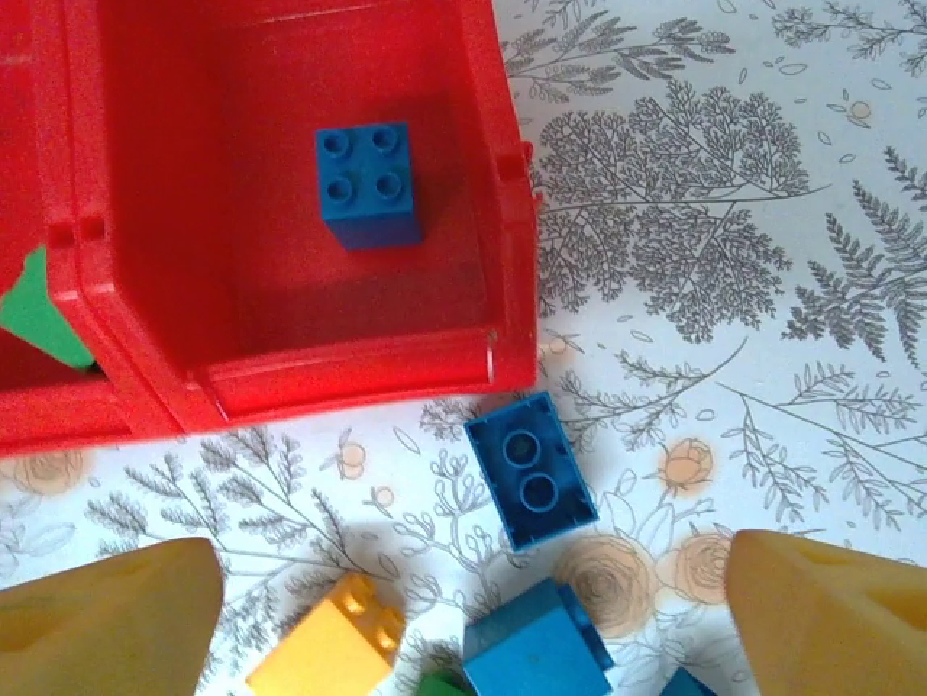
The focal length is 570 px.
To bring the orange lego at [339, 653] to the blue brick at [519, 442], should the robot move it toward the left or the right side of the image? right
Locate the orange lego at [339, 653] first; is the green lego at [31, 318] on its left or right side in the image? left
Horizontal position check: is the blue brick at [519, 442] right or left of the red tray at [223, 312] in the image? right
